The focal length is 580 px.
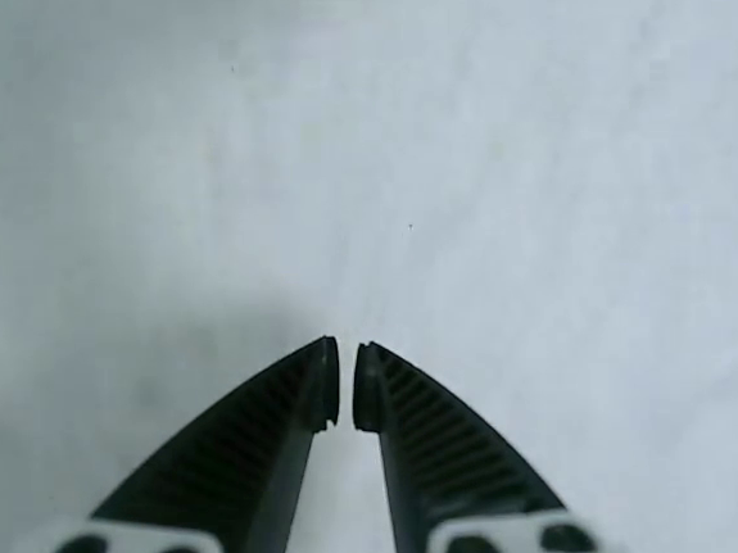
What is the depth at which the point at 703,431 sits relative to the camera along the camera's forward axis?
15.4 cm

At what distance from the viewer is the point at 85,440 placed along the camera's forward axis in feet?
0.48

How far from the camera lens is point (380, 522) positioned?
0.14 meters

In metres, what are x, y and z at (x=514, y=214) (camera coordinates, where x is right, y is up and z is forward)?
(0.041, 0.018, 0.167)

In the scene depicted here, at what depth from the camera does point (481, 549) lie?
0.07m

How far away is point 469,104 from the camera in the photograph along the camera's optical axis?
0.18 meters

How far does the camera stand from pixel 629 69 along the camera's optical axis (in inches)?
7.13

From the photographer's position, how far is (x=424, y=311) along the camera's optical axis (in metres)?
0.16

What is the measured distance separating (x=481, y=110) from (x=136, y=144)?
10.2 cm

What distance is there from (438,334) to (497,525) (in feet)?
0.27

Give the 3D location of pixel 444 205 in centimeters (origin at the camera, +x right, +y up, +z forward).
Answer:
(2.2, 2.0, 16.7)

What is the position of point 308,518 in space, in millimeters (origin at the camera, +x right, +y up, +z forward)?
(-15, -60, 144)

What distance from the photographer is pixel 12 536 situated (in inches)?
5.52

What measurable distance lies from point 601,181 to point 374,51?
0.08 meters

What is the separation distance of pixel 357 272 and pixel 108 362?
0.07 meters

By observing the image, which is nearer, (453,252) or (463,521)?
(463,521)

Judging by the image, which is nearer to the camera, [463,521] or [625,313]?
[463,521]

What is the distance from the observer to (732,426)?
155 millimetres

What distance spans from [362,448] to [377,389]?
37 mm

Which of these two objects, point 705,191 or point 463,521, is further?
point 705,191
